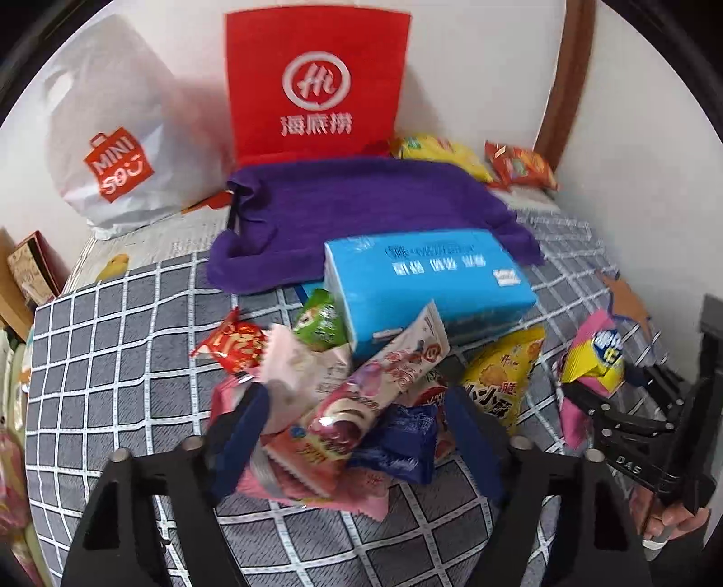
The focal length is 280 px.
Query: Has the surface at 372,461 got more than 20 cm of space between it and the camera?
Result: no
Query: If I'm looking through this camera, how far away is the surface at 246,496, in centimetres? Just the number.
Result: 13.8
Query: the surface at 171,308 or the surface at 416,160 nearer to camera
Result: surface at 171,308
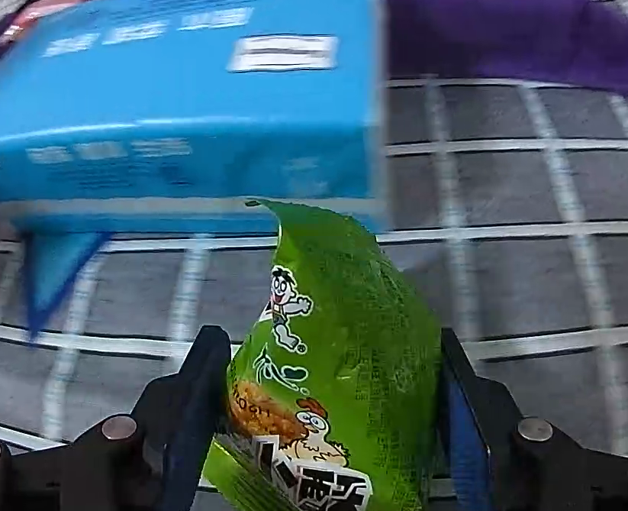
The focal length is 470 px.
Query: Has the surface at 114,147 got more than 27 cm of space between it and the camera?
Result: no
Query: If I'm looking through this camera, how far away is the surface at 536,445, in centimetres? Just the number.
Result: 6.9
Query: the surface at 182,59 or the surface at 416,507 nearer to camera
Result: surface at 416,507
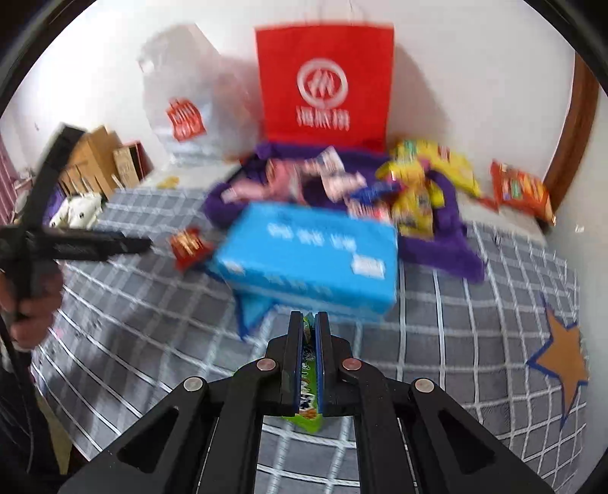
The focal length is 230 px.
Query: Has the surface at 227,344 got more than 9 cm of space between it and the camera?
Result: yes
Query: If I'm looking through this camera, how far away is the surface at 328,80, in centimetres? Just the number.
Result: 29.7
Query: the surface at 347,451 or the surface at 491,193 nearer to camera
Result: surface at 347,451
